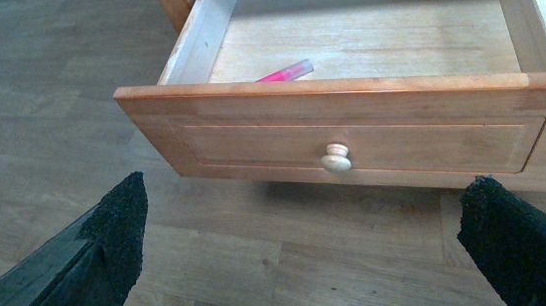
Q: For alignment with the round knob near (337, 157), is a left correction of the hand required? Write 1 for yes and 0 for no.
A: 0
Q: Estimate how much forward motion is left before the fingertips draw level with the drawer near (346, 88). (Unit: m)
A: roughly 0.161 m
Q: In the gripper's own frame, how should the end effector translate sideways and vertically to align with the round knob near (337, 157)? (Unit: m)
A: 0.046 m right / 0.128 m down
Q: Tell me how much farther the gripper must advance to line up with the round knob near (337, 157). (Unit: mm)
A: roughly 170 mm
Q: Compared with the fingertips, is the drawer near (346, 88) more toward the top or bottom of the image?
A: top
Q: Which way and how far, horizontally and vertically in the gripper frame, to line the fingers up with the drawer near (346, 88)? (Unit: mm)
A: 45 mm right / 60 mm down
